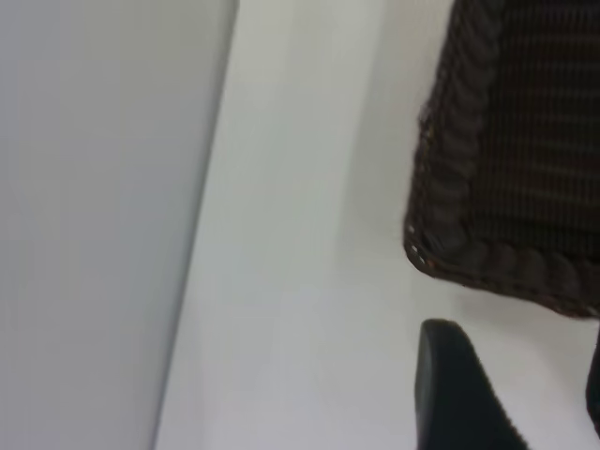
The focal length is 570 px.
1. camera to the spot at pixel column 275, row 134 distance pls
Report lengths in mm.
652mm or so.
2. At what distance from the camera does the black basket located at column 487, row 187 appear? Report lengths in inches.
Looks like 19.8in.
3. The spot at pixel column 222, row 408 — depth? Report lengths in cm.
The spot at pixel column 222, row 408 sits about 68.8cm away.
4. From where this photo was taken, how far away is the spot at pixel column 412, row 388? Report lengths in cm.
I'd say 59.5cm.
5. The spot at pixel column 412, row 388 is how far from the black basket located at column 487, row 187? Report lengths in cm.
I get 22.6cm.
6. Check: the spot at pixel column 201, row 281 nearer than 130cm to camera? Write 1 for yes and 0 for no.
1
